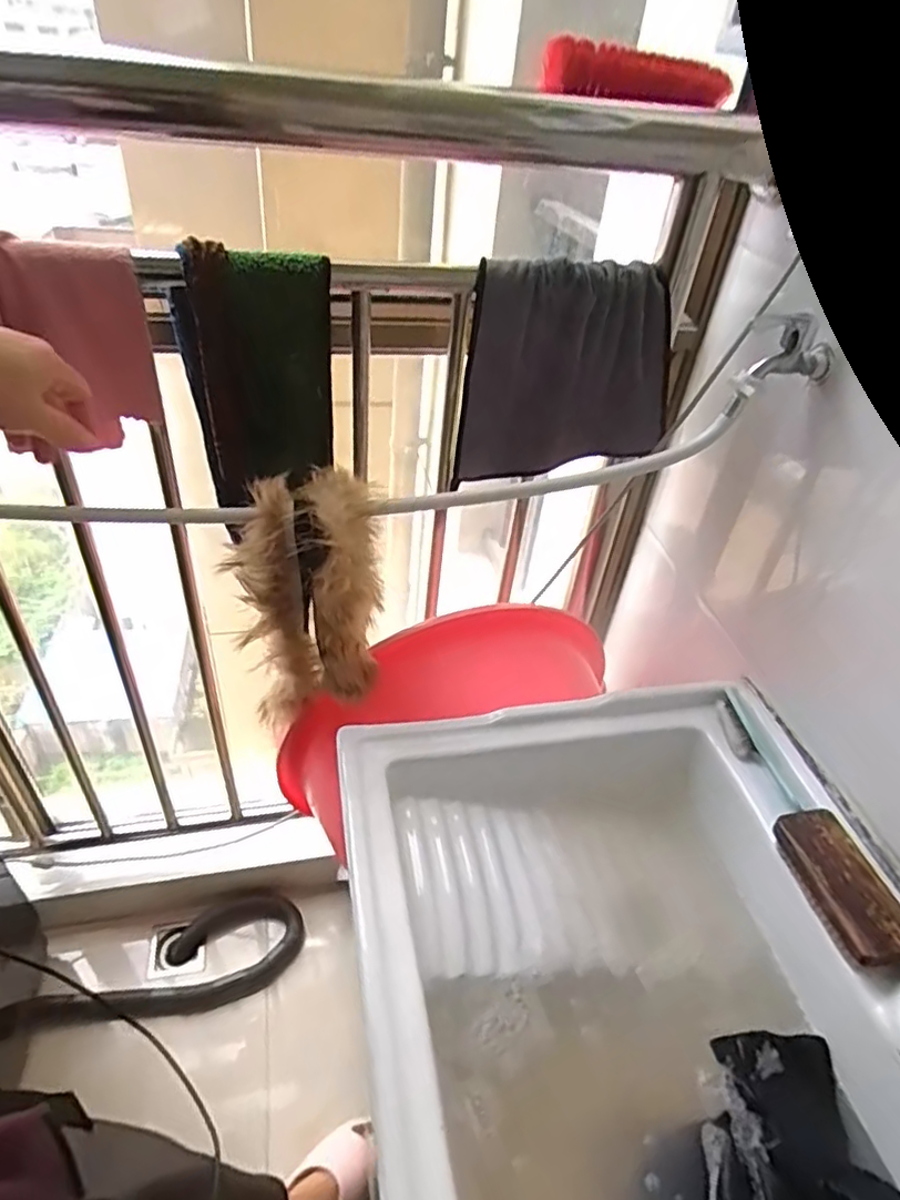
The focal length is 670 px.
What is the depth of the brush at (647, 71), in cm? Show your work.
Edge pixels: (542, 62), (732, 84)
Physical size parallel to the image plane ≈ 19.3 cm
Size in pixels = √((732 − 542)² + (84 − 62)²) = 191 px
Depth = focal length × physical size / size in pixels = 670 × 19.3 / 191 = 67.7 cm
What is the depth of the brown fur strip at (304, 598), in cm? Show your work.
Edge pixels: (274, 475), (284, 732)
Physical size parallel to the image plane ≈ 31.2 cm
Size in pixels = √((284 − 274)² + (732 − 475)²) = 257 px
Depth = focal length × physical size / size in pixels = 670 × 31.2 / 257 = 81.3 cm
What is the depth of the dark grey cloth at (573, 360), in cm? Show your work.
Edge pixels: (539, 258), (539, 475)
Physical size parallel to the image plane ≈ 26.7 cm
Size in pixels = 475 − 258 = 217 px
Depth = focal length × physical size / size in pixels = 670 × 26.7 / 217 = 82.4 cm
